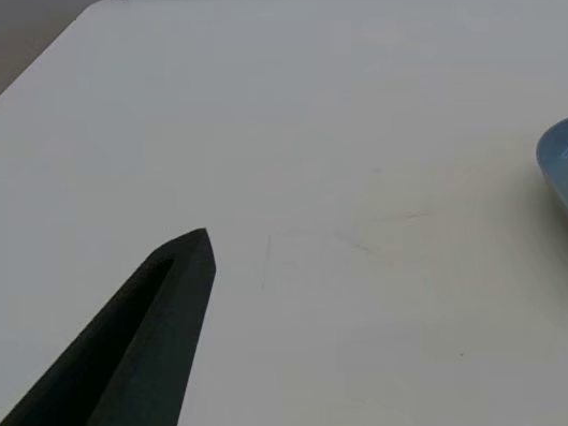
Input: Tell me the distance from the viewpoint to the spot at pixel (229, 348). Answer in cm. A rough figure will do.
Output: Maybe 28 centimetres.
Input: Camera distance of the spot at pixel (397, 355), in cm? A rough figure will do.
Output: Roughly 26 centimetres.
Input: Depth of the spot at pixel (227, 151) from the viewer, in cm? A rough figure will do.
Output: 41 centimetres, roughly.
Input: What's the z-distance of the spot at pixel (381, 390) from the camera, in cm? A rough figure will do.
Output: The depth is 25 centimetres.
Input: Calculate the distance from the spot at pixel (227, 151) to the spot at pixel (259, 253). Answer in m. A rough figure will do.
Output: 0.10 metres or so.
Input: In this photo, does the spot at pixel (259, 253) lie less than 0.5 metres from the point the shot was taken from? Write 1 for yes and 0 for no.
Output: 1
